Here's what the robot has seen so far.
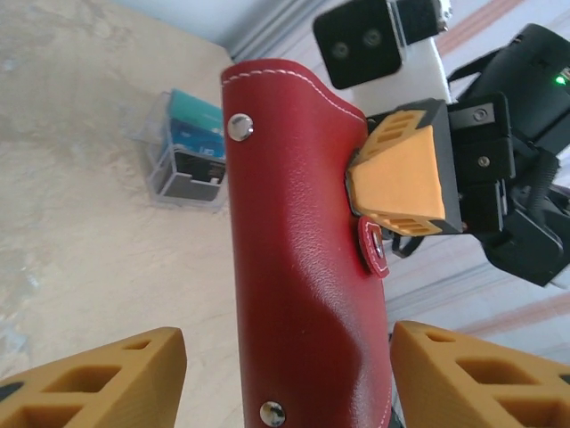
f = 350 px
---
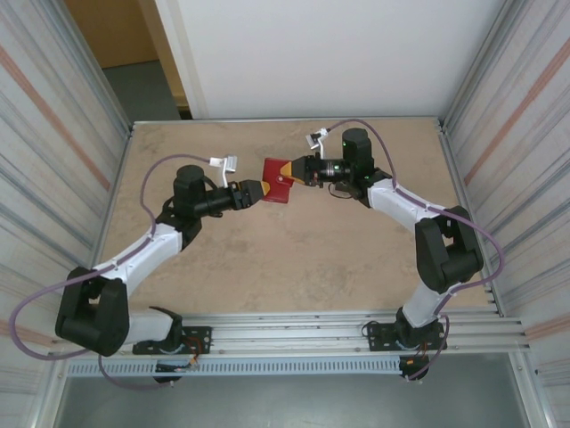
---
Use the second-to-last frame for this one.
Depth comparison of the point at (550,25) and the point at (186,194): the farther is the point at (550,25).
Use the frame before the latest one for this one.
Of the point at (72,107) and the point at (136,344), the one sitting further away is the point at (72,107).
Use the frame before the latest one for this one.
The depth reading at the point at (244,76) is 9.6 cm.
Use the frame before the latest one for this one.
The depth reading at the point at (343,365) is 9.5 cm.
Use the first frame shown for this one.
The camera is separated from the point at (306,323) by 9.4 cm.
